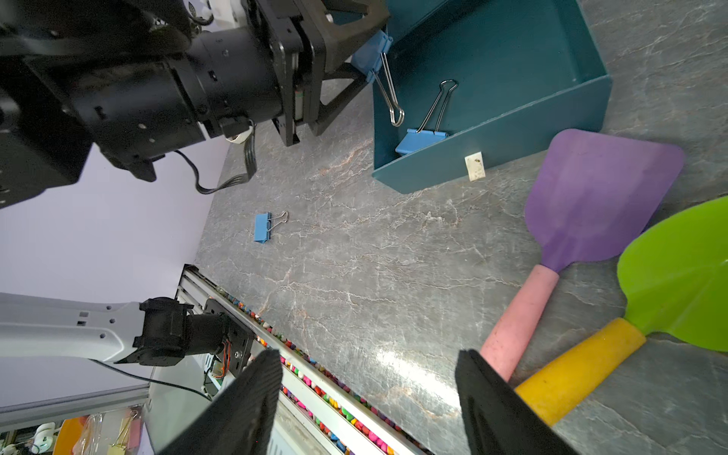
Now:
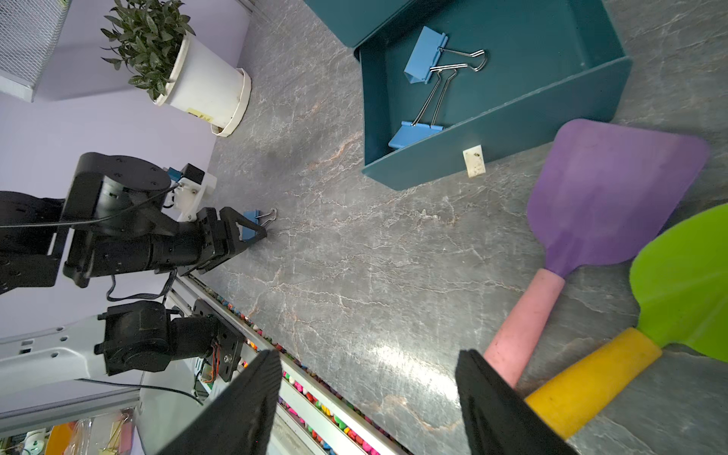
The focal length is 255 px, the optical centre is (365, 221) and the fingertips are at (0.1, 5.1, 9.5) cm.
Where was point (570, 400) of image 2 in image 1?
[562, 382]
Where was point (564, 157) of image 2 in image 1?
[558, 163]
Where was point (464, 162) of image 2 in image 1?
[465, 167]
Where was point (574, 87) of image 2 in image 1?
[565, 100]
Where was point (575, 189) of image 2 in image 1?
[568, 192]
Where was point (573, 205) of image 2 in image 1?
[567, 207]
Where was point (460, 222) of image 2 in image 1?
[463, 223]
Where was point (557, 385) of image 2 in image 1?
[551, 370]
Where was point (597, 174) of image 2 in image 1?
[588, 179]
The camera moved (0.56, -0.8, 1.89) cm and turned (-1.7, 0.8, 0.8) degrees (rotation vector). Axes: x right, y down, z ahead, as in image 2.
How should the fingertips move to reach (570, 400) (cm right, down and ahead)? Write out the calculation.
In image 1: (562, 382)
Lens distortion: small
Without the rotation = (562, 382) rotated by (1.7, -0.8, -0.8) degrees = (555, 367)
Disparity in y = 367 - 400 = -33 px
Pixels from centre = 367 - 221 = 146 px
Depth = (focal length × move down - pixels from centre × move ahead) / disparity = (255 × (-0.8) - 146 × 1.89) / (-33) = (-204 - 275.94) / (-33) = -479.94 / (-33) = 14.5 cm
Right of the camera ≈ 11.6 cm
Down from the camera ≈ 9.5 cm
Offset = (right, down, depth) - fingertips = (11.6, 9.5, 14.5) - (0.1, 5.1, 9.5) = (11.5, 4.4, 5.0) cm
Between the fingers? no
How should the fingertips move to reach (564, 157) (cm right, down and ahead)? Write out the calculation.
In image 1: (558, 163)
Lens distortion: small
Without the rotation = (558, 163) rotated by (1.7, -0.8, -0.8) degrees = (553, 153)
Disparity in x = 553 - 564 = -11 px
Pixels from centre = 553 - 365 = 188 px
Depth = (focal length × move right - pixels from centre × move ahead) / disparity = (255 × 0.56 - 188 × 1.89) / (-11) = (142.8 - 355.32) / (-11) = -212.52 / (-11) = 19.3 cm
Right of the camera ≈ 15.0 cm
Down from the camera ≈ -4.5 cm
Offset = (right, down, depth) - fingertips = (15.0, -4.5, 19.3) - (0.1, 5.1, 9.5) = (14.9, -9.6, 9.8) cm
Between the fingers? no
